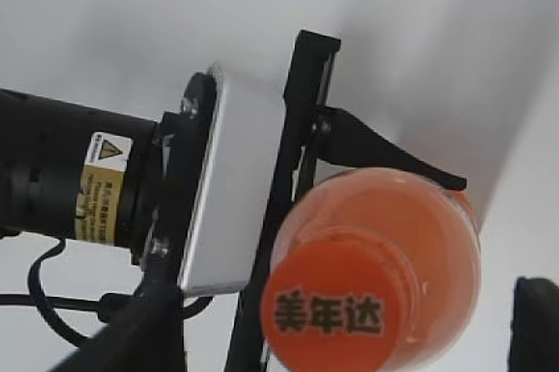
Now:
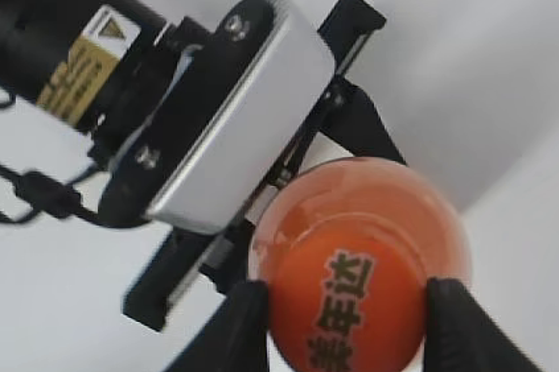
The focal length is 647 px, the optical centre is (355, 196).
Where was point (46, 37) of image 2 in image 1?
[59, 179]
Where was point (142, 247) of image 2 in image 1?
[226, 323]
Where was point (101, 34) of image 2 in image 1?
[100, 157]
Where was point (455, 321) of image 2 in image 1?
on the gripper
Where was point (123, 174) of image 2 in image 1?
[151, 269]
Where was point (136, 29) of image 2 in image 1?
[129, 141]
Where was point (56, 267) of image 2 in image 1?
hidden
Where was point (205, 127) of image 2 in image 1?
[195, 201]
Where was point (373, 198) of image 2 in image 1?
[346, 205]
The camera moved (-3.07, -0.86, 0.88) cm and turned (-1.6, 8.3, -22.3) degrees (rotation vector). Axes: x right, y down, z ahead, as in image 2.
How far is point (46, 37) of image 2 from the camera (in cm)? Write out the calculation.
In image 1: (59, 179)
Lens distortion: small
With the camera's turn undone = (59, 179) rotated by (1.6, -8.3, 22.3) degrees = (-27, 20)
Shift in x = -27 - 46 = -73 px
Pixels from centre = -27 - 355 = -382 px
Depth = (focal length · move right - pixels from centre · move ahead) / shift = (647 · (-3.07) - (-382) · 0.88) / (-73) = (-1986.29 - (-336.16)) / (-73) = -1650.13 / (-73) = 22.6 cm
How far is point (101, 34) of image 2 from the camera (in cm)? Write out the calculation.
In image 1: (100, 157)
Lens distortion: small
With the camera's turn undone = (100, 157) rotated by (1.6, -8.3, 22.3) degrees = (26, 16)
Shift in x = 26 - 101 = -75 px
Pixels from centre = 26 - 355 = -329 px
Depth = (focal length · move right - pixels from centre · move ahead) / shift = (647 · (-3.07) - (-329) · 0.88) / (-75) = (-1986.29 - (-289.52)) / (-75) = -1696.77 / (-75) = 22.6 cm
